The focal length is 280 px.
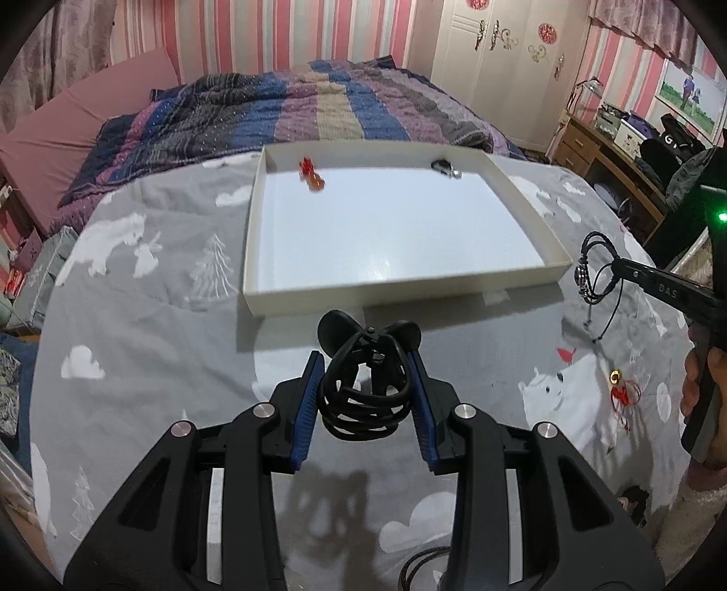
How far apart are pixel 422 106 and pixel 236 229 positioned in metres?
1.320

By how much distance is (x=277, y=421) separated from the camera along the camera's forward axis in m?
0.071

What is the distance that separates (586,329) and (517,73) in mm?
2642

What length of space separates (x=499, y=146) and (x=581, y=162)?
4.318ft

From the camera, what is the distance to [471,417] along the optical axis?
0.068 m

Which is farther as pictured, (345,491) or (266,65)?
(266,65)

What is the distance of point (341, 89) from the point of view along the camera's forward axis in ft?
4.015

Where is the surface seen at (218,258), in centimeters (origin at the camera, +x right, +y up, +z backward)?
(-14.0, 3.1, -24.8)

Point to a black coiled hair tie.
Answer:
[364,391]

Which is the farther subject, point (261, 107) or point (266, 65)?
point (266, 65)

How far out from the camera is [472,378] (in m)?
0.203

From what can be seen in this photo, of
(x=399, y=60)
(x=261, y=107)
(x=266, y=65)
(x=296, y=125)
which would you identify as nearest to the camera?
(x=296, y=125)

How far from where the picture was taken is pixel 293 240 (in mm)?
268

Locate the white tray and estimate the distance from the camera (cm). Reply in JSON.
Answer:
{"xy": [400, 298], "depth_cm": 23.0}

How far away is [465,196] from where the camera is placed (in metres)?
0.348

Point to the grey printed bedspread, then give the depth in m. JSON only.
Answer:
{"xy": [150, 328], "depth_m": 0.195}

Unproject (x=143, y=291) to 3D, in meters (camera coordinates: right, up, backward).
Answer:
(-0.215, -0.001, -0.215)

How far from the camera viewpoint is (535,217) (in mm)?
300

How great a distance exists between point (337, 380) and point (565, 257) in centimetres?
29.7

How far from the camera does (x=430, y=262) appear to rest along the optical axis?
0.271 metres
